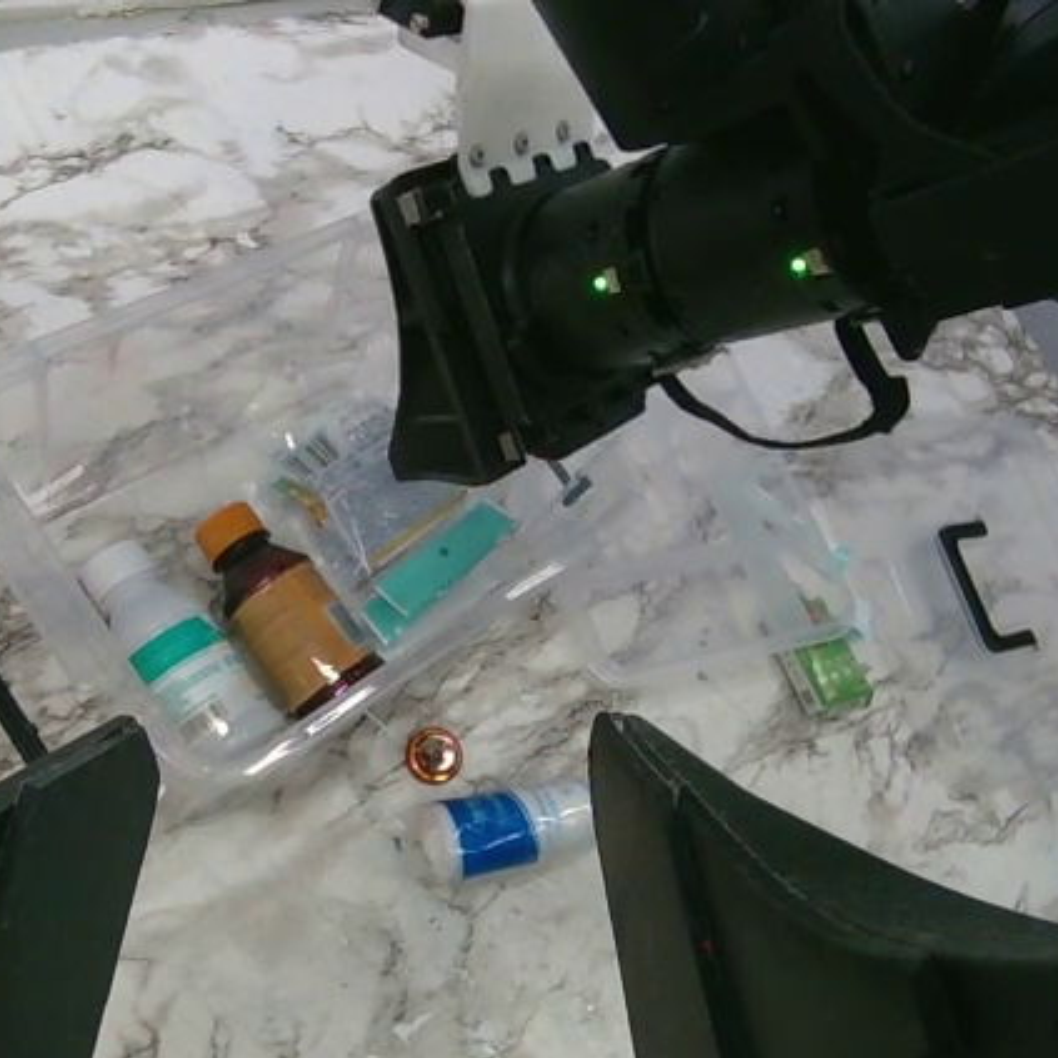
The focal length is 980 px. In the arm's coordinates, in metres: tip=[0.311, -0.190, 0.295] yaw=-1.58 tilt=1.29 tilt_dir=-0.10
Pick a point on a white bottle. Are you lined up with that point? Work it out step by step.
White bottle: at (498, 831)
Going straight down, the gripper lands at: (191, 916)
Offset right in the picture: about 0.122 m
Offset up in the picture: about 0.035 m
Picture right, in the arm's axes = (cos(yaw), sin(yaw)) = (cos(-1.58), sin(-1.58)) = (-0.009, -1.000)
Picture up, in the arm's axes = (-sin(yaw), cos(yaw)) = (1.000, -0.009)
Move = offset right * picture right + offset up * picture up = 0.122 * (-0.009, -1.000) + 0.035 * (1.000, -0.009) = (0.034, -0.122) m
Goal = tip + move = (0.311, -0.190) + (0.034, -0.122) = (0.345, -0.312) m
Distance to move = sqrt(0.034^2 + (-0.122)^2) = 0.127 m
Lined up (within 0.02 m)? 0.127 >= 0.02, so no
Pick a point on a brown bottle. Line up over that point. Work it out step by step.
Brown bottle: at (288, 619)
Going straight down, the gripper lands at: (191, 916)
Offset right in the picture: about 0.026 m
Offset up in the picture: about 0.113 m
Picture right, in the arm's axes = (cos(yaw), sin(yaw)) = (cos(-1.58), sin(-1.58)) = (-0.009, -1.000)
Picture up, in the arm's axes = (-sin(yaw), cos(yaw)) = (1.000, -0.009)
Move = offset right * picture right + offset up * picture up = 0.026 * (-0.009, -1.000) + 0.113 * (1.000, -0.009) = (0.113, -0.027) m
Goal = tip + move = (0.311, -0.190) + (0.113, -0.027) = (0.424, -0.217) m
Distance to move = sqrt(0.113^2 + (-0.027)^2) = 0.116 m
Already lined up (within 0.02 m)? 0.116 >= 0.02, so no
